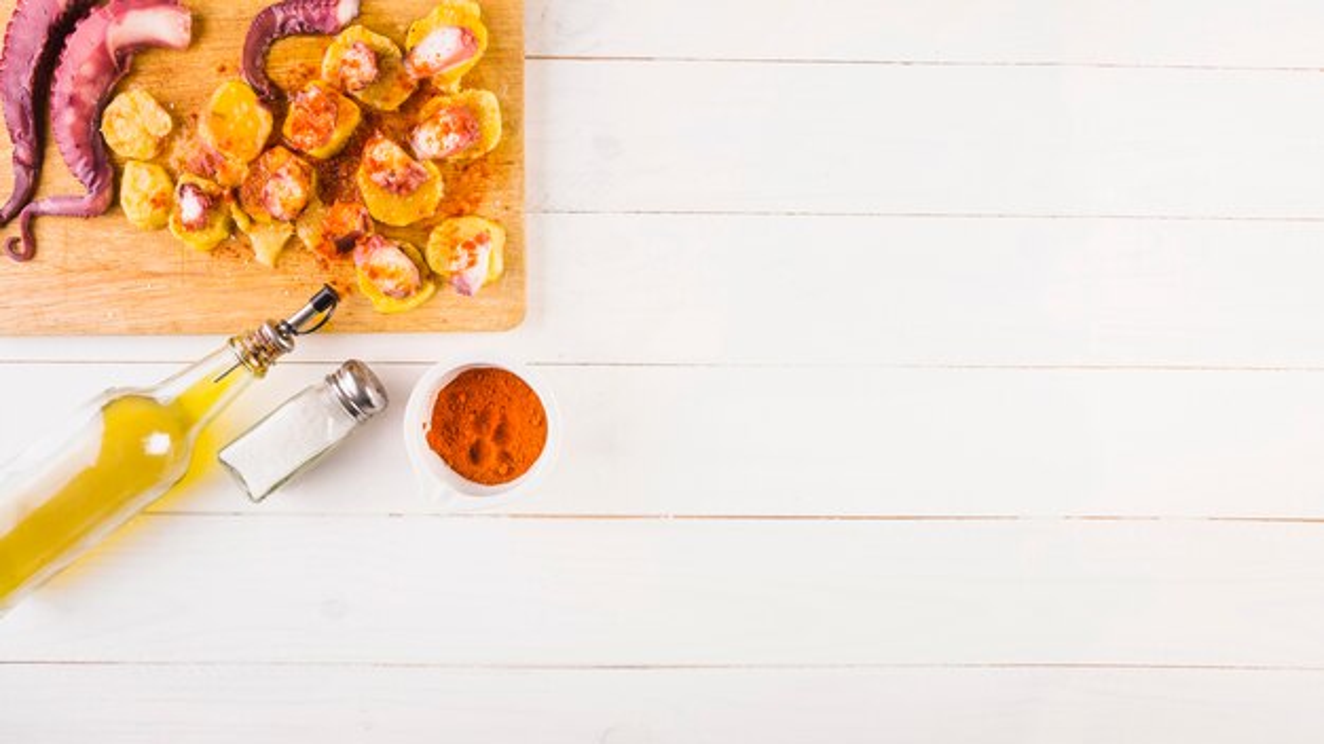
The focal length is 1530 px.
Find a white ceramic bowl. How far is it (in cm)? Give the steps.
Position in the image: (443, 472)
Endpoints: (411, 461), (557, 411)
Size in pixels = sqrt((557 - 411)^2 + (461 - 411)^2) = 154 px
True size: about 8.5 cm
Depth = focal length * true size / size in pixels = 1530 * 8.5 / 154 = 84.4 cm
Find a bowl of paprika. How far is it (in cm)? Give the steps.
Position in the image: (481, 432)
Endpoints: (415, 470), (548, 392)
Size in pixels = sqrt((548 - 415)^2 + (470 - 392)^2) = 154 px
True size: about 8.5 cm
Depth = focal length * true size / size in pixels = 1530 * 8.5 / 154 = 84.4 cm
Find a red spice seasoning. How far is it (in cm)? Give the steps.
Position in the image: (487, 425)
Endpoints: (436, 398), (540, 453)
Size in pixels = sqrt((540 - 436)^2 + (453 - 398)^2) = 118 px
True size: about 6.4 cm
Depth = focal length * true size / size in pixels = 1530 * 6.4 / 118 = 83.0 cm
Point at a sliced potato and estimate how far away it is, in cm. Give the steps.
Position in the image: (379, 72)
Endpoints: (331, 43), (409, 96)
Size in pixels = sqrt((409 - 331)^2 + (96 - 43)^2) = 94 px
True size: about 5.2 cm
Depth = focal length * true size / size in pixels = 1530 * 5.2 / 94 = 84.6 cm
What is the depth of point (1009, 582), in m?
0.90
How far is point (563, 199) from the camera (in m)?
0.88
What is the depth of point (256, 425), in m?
0.85
